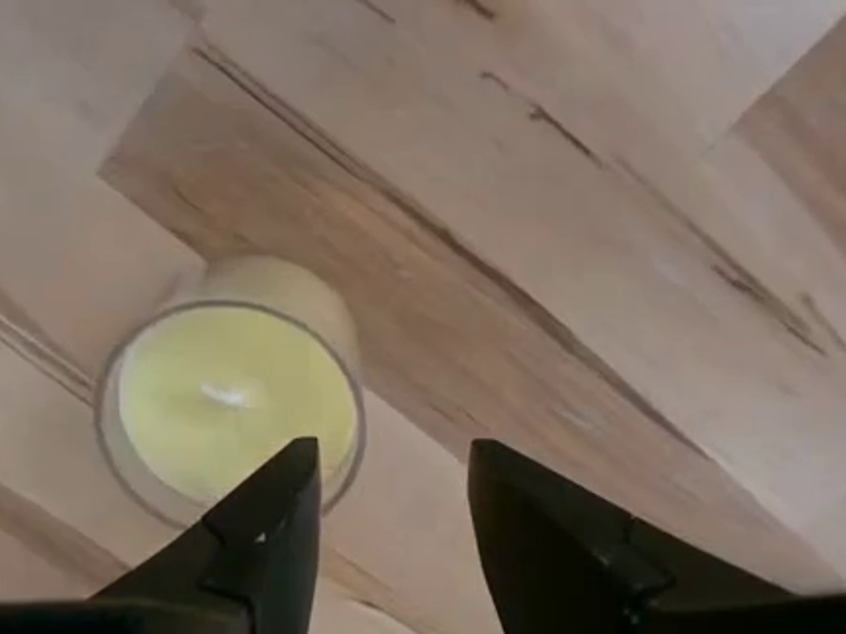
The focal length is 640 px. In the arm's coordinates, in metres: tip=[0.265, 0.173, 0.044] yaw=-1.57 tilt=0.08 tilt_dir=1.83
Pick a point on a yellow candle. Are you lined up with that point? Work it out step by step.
Yellow candle: pixel (230, 406)
Where the gripper would land: (404, 348)
Gap right in the image ≈ -0.042 m
Gap up in the image ≈ -0.012 m
Image right, in the arm's axes = (cos(yaw), sin(yaw)) = (cos(-1.57), sin(-1.57)) = (0.001, -1.000)
Image up, in the arm's axes = (-sin(yaw), cos(yaw)) = (1.000, 0.001)
Move = gap right × image right + gap up × image up = -0.042 × (0.001, -1.000) + (-0.012) × (1.000, 0.001) = (-0.012, 0.042) m
Target = tip + move = (0.265, 0.173) + (-0.012, 0.042) = (0.253, 0.215) m
Length of the move = √((-0.012)² + 0.042²) = 0.044 m
Lined up (within 0.02 m)? 0.044 ≥ 0.02, so no
